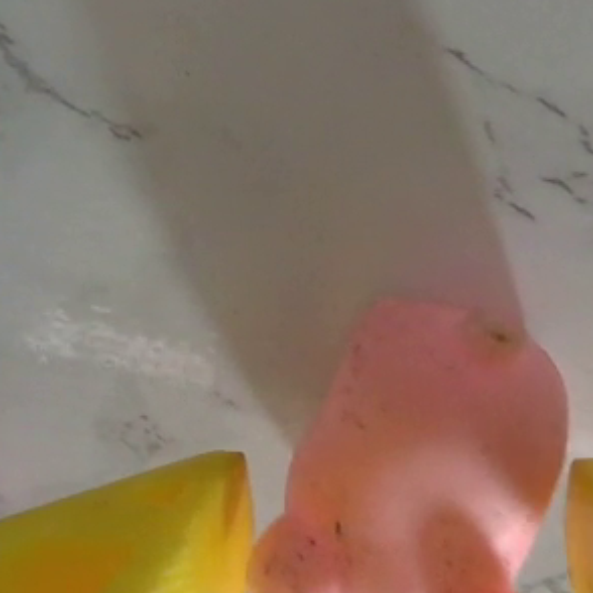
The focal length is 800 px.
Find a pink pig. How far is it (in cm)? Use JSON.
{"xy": [424, 487], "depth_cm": 9.2}
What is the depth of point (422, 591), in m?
0.09
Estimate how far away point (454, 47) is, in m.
0.10
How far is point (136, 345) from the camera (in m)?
0.11
